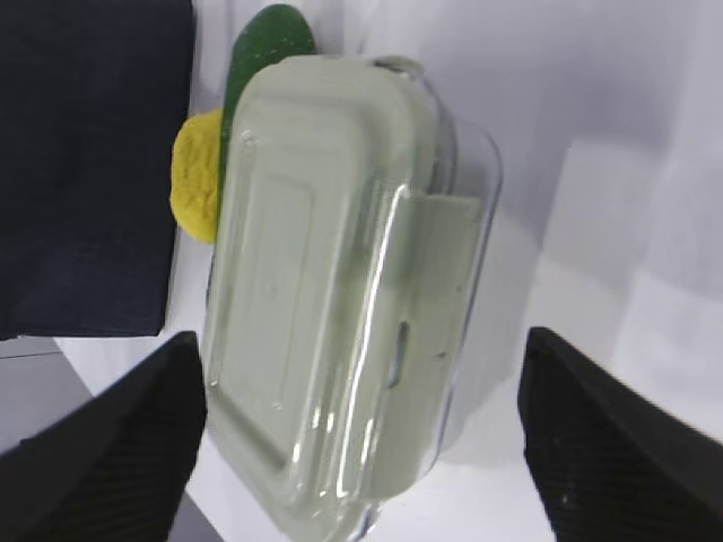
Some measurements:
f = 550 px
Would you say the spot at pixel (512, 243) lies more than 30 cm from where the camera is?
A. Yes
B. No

B

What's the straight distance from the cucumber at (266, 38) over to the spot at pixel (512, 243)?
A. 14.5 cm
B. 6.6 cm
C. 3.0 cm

A

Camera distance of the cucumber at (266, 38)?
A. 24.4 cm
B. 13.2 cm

A

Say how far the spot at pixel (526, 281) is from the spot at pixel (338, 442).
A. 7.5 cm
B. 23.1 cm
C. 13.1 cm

A

